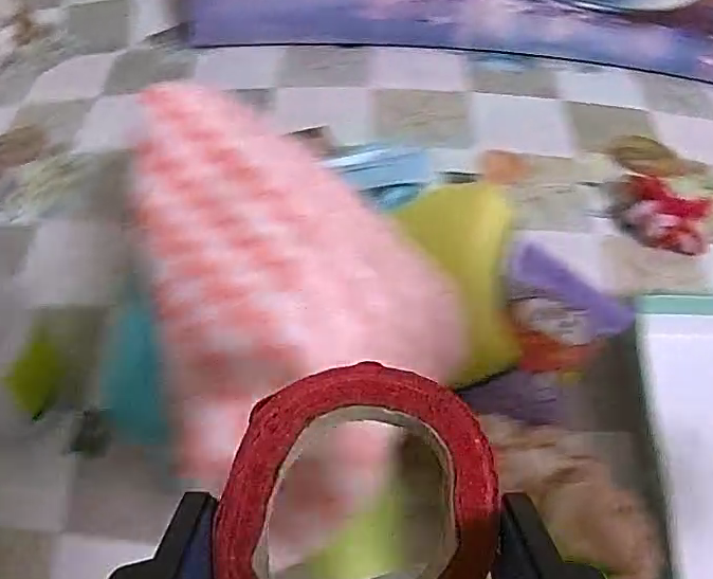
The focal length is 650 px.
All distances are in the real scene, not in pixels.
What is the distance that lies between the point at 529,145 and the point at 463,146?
0.143 feet

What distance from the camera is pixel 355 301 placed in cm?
20.5

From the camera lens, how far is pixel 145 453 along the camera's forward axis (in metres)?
0.280

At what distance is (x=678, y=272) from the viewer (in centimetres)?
34.1

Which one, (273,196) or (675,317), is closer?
(273,196)

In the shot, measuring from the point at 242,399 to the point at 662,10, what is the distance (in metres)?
0.439

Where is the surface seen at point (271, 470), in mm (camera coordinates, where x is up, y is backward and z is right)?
(-32, -111, -15)

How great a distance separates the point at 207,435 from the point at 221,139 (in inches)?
4.24

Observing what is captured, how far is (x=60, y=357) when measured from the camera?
0.310 metres

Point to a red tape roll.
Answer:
(360, 521)

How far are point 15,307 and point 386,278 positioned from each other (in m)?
0.157

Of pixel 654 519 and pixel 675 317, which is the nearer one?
pixel 654 519

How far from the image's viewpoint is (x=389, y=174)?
0.300 meters

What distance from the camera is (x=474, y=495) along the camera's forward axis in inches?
4.37

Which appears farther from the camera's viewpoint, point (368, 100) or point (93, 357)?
point (368, 100)

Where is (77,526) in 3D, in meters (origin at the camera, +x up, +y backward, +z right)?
(-0.104, -0.257, -0.125)

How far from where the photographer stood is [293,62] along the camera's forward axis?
1.489 feet

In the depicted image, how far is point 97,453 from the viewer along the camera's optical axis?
279 mm
